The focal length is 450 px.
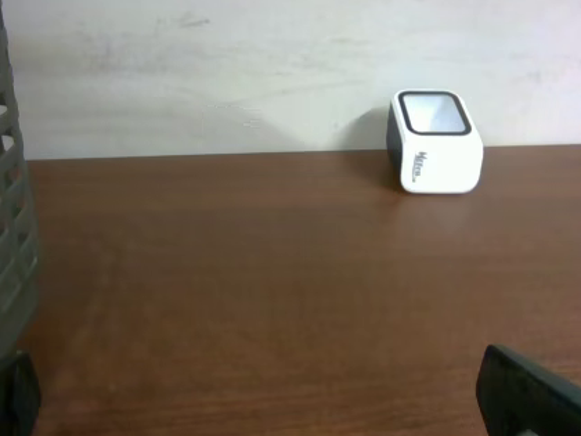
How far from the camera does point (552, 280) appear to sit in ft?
1.33

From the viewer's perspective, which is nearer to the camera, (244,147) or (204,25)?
(204,25)

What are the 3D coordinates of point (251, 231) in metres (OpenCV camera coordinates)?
(-0.041, 0.014, 0.459)

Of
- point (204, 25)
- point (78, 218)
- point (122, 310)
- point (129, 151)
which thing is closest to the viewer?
point (122, 310)

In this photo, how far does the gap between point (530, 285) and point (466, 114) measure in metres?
0.23

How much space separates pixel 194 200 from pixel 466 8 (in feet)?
1.35

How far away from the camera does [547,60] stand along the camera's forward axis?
24.21 inches

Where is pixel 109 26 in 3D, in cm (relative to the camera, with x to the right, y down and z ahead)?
(-22.2, -23.4, 53.3)

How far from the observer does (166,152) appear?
62.4 centimetres

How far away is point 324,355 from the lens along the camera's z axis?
32.3cm

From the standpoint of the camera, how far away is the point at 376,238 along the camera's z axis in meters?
0.45

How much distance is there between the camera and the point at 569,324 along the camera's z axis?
35.8 centimetres

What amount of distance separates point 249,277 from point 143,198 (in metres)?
0.19

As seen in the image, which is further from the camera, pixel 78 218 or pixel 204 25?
pixel 204 25

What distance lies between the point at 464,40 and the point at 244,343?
48.7 centimetres

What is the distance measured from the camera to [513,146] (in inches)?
26.41

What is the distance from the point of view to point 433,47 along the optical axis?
589 mm

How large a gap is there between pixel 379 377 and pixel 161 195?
1.076ft

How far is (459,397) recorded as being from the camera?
0.30 meters

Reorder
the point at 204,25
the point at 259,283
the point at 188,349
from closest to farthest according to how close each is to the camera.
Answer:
the point at 188,349, the point at 259,283, the point at 204,25

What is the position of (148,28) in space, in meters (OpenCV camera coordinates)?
(-0.175, -0.233, 0.539)

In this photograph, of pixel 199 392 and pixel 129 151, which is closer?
pixel 199 392

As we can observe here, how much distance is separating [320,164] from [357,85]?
0.12 meters
